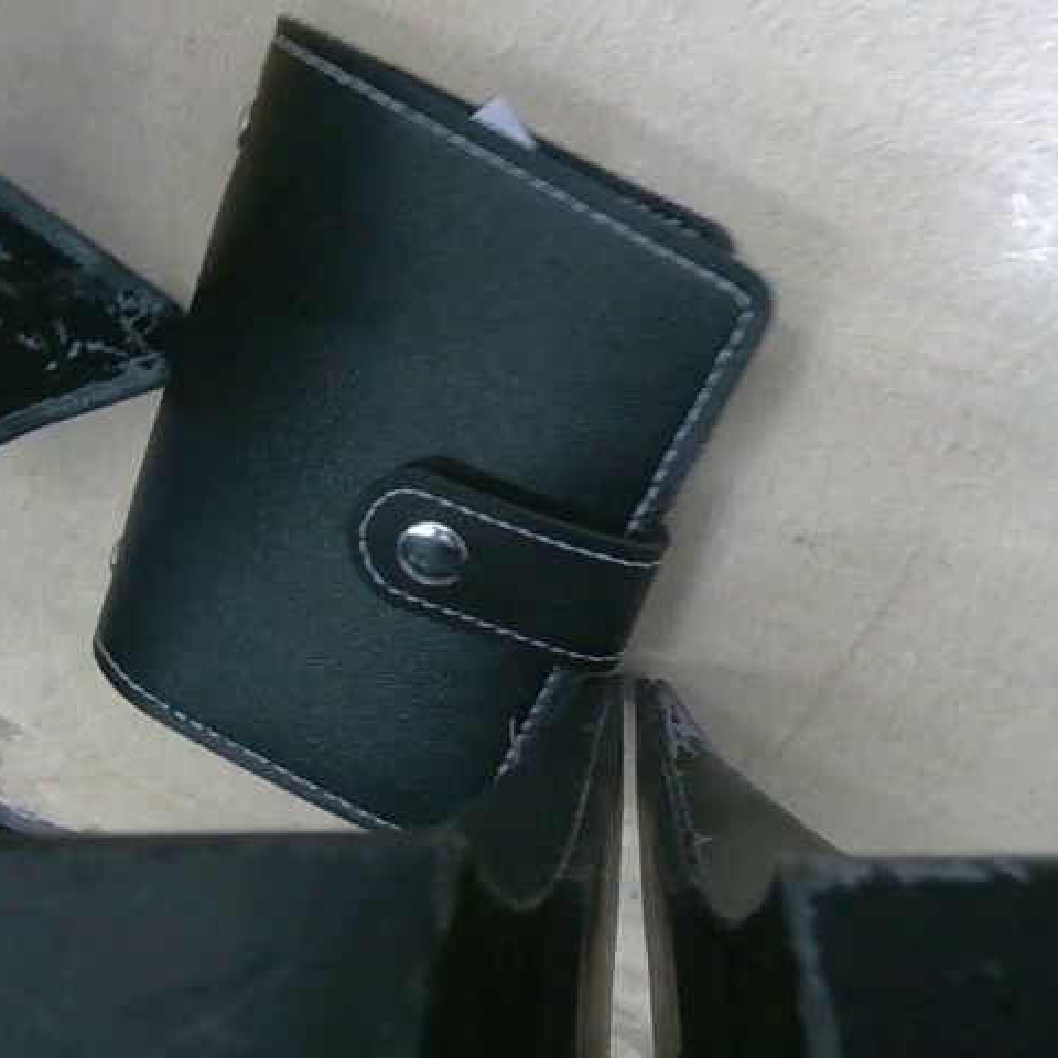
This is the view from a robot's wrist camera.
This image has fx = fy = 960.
The width of the black card holder near 477,320 is 8.0 cm.
The distance between the lens and the black card holder near 477,320 is 12.6 cm.
